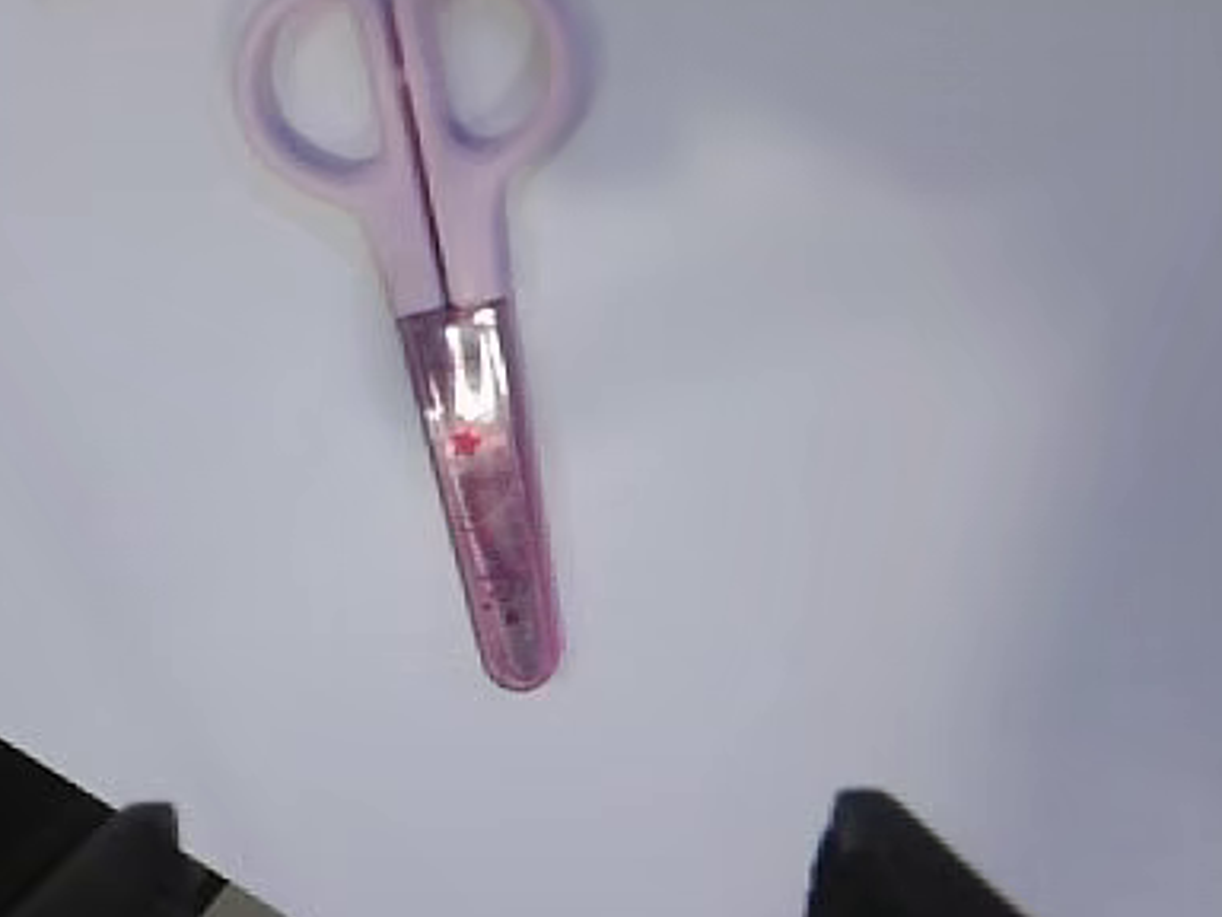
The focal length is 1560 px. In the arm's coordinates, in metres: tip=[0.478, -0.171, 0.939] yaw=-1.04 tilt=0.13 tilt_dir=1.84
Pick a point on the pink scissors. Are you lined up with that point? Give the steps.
Pink scissors: pixel (437, 288)
Going straight down, the gripper lands at: (584, 328)
Error right in the picture ≈ -0.024 m
Error up in the picture ≈ 0.007 m
Picture right, in the arm's axes = (cos(yaw), sin(yaw)) = (cos(-1.04), sin(-1.04)) = (0.506, -0.862)
Picture up, in the arm's axes = (-sin(yaw), cos(yaw)) = (0.862, 0.506)
Move = error right * picture right + error up * picture up = -0.024 * (0.506, -0.862) + 0.007 * (0.862, 0.506) = (-0.006, 0.024) m
Target = tip + move = (0.478, -0.171) + (-0.006, 0.024) = (0.472, -0.147) m
Distance to move = sqrt((-0.006)^2 + 0.024^2) = 0.025 m
Lined up (within 0.02 m)? 0.025 >= 0.02, so no
